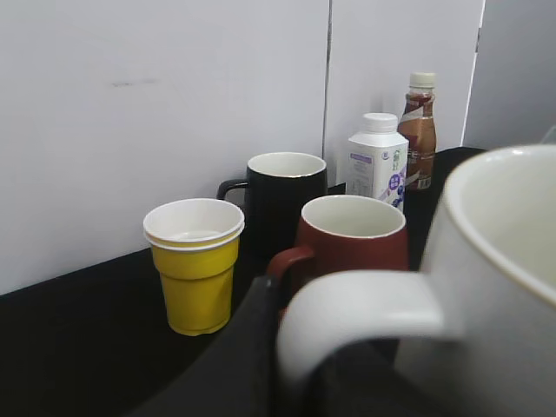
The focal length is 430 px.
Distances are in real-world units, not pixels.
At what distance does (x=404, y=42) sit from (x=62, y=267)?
1.816 ft

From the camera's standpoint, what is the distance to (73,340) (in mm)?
310

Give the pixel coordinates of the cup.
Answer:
(499, 261)

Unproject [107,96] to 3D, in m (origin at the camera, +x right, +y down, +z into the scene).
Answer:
(-0.151, -0.086, 0.380)

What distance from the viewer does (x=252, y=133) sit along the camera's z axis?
0.501 meters

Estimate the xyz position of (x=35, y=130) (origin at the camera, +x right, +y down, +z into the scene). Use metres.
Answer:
(-0.197, -0.051, 0.349)

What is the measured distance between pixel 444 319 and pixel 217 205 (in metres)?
0.283

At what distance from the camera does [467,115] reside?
2.826ft

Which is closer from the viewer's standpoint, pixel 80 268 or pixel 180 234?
pixel 180 234

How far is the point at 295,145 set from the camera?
0.554 metres

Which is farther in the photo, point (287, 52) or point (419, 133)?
point (419, 133)

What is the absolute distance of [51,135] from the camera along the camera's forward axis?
14.09 inches

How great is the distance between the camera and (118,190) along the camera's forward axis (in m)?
0.409

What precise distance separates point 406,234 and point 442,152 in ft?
1.826

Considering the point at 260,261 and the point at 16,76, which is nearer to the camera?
the point at 16,76

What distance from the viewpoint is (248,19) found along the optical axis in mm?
457

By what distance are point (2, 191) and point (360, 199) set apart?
289 mm

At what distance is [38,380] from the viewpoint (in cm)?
27.4
